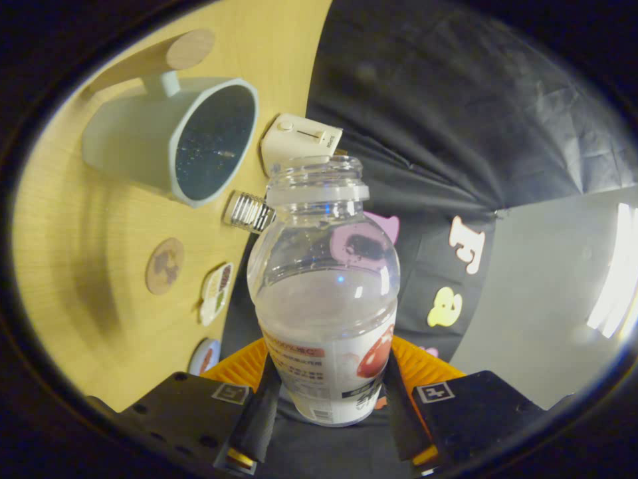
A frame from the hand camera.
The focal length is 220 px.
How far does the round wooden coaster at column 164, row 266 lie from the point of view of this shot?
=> 22.8 centimetres
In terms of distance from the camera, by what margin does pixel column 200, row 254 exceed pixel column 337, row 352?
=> 27.6 centimetres
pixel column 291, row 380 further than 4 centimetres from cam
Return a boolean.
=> true
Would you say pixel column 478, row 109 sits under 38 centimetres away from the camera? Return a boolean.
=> false
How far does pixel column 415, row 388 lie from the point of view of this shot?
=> 6.1 centimetres
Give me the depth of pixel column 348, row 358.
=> 7.6 centimetres
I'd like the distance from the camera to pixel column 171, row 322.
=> 27.2 centimetres
